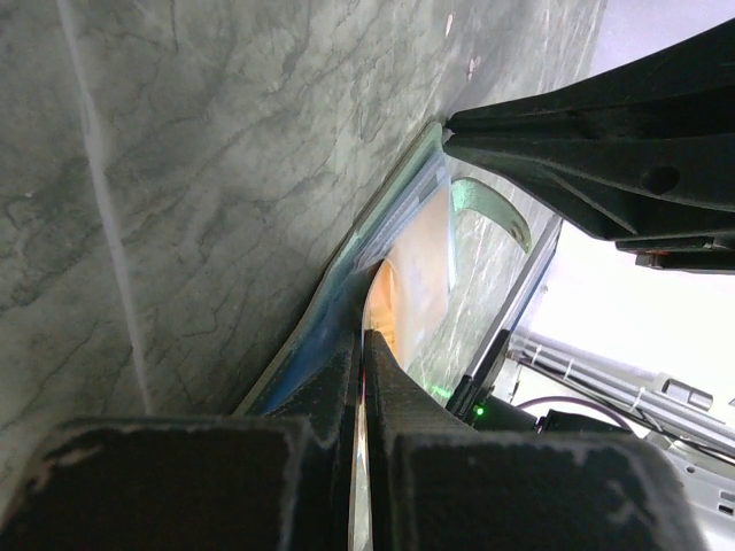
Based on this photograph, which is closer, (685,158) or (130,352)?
(130,352)

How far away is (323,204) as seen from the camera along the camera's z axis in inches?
5.12

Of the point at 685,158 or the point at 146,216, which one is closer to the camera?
the point at 146,216

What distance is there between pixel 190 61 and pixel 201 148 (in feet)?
0.052

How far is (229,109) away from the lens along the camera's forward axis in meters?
0.091

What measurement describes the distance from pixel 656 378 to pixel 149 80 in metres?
0.819

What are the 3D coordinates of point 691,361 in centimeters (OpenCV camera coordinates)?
(46.6, 11.8, 63.6)

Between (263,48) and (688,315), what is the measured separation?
66.6 cm

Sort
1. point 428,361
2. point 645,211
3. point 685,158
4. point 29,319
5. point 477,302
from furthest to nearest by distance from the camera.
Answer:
point 477,302 > point 428,361 > point 645,211 > point 685,158 > point 29,319

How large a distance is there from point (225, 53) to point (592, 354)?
0.781 m

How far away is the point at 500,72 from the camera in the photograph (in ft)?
0.696

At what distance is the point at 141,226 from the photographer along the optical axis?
0.275ft

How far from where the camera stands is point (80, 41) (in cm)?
6.5

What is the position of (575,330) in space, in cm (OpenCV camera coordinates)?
(34.0, 8.4, 72.6)

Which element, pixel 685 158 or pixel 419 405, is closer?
pixel 419 405

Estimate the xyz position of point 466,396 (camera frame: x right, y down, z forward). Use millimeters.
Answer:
(96, 114, 432)

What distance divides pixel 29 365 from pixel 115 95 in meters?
0.047

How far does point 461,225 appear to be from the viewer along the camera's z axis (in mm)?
245

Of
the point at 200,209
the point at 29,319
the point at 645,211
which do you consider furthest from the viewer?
the point at 645,211

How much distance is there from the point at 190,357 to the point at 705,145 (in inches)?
5.63

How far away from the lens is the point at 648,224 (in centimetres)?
15.9

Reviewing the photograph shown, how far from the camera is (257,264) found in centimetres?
11.6

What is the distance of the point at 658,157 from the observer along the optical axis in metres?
0.126
